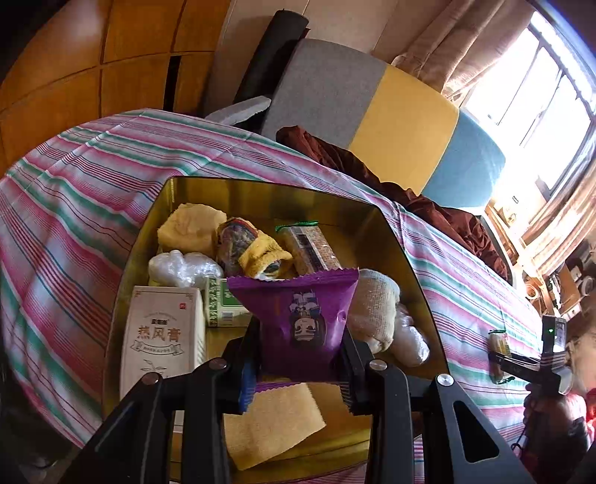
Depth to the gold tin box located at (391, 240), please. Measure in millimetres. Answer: 272
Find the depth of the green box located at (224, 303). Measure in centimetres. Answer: 17.1
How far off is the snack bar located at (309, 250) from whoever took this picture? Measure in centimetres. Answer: 25.3
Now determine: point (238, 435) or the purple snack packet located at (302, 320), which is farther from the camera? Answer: point (238, 435)
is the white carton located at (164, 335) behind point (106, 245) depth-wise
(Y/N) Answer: N
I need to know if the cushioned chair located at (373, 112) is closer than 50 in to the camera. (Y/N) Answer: Y
